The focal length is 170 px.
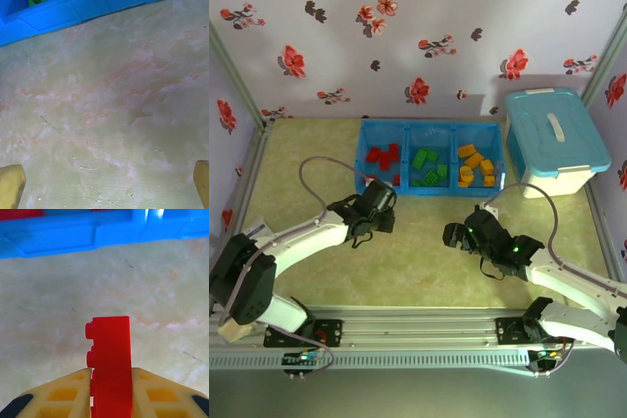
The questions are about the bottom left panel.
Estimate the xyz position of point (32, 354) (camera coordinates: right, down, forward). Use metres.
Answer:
(-0.073, 0.041, 0.175)

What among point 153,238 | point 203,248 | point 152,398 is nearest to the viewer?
point 152,398

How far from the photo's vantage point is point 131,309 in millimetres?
185

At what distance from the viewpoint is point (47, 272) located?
18.7 centimetres

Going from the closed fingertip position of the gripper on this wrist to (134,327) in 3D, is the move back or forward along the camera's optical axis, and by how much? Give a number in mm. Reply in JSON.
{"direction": "forward", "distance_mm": 87}

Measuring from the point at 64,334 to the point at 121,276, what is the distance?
0.289 feet

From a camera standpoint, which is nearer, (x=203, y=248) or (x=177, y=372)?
(x=177, y=372)

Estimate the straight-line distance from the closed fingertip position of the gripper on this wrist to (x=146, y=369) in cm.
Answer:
9.5

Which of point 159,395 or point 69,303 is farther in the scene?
point 69,303

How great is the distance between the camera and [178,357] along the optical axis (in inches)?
7.07

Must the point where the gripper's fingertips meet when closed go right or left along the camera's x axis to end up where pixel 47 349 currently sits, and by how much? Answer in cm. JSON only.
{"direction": "left", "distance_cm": 6.2}

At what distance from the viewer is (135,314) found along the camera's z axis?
184 mm

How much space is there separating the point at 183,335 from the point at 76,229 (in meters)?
0.150

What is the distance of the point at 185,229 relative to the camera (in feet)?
0.532

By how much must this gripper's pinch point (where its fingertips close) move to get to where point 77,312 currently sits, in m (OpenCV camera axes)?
(-0.032, -0.031, 0.087)

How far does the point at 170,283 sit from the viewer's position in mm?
191

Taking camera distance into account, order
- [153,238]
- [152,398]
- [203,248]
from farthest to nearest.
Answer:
[203,248] → [153,238] → [152,398]

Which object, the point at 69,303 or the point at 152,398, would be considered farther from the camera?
the point at 69,303

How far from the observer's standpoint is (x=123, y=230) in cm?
14.7

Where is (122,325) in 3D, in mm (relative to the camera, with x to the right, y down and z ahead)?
(9, 6, 83)

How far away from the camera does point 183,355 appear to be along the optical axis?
7.09 inches

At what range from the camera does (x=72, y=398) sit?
0.232 feet

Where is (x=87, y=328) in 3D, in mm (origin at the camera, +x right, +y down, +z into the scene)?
(-9, 8, 88)

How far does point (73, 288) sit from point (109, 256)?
0.180 feet

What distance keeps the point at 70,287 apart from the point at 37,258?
4.9 cm

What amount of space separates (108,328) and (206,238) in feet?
0.635

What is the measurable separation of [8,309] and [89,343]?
91 mm
